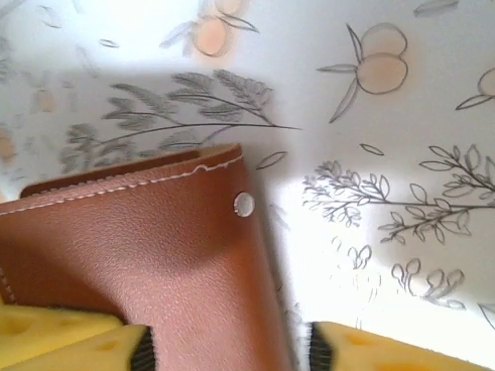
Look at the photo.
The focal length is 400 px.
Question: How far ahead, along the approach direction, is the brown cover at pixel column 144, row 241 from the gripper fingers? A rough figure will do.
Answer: 0.02m

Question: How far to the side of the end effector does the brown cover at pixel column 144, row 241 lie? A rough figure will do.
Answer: 0.02m left

